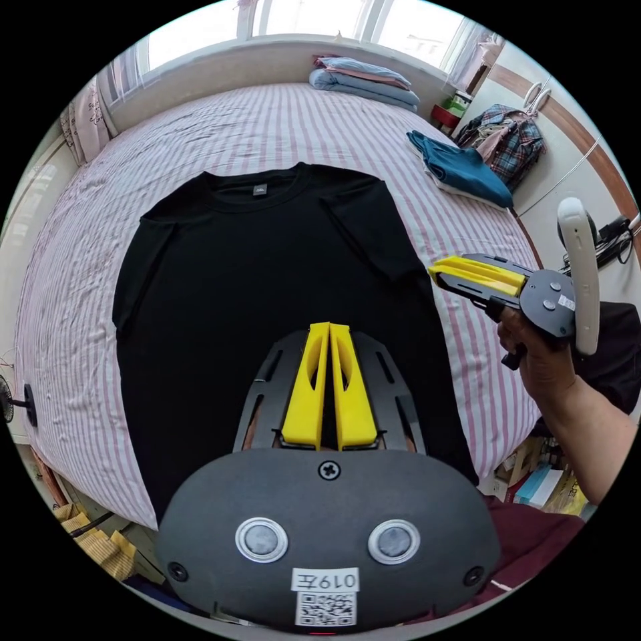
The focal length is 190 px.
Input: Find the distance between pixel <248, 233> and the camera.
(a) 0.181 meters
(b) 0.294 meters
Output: (b) 0.294 meters
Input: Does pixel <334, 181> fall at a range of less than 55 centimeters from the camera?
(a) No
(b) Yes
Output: (b) Yes
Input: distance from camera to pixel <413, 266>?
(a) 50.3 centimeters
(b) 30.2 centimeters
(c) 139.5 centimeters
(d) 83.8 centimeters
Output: (b) 30.2 centimeters
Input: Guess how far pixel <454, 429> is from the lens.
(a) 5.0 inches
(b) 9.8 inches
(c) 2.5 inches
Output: (b) 9.8 inches
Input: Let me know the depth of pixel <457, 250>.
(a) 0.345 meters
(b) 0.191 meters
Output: (a) 0.345 meters
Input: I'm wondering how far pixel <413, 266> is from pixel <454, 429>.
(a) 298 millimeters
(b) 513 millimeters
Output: (a) 298 millimeters
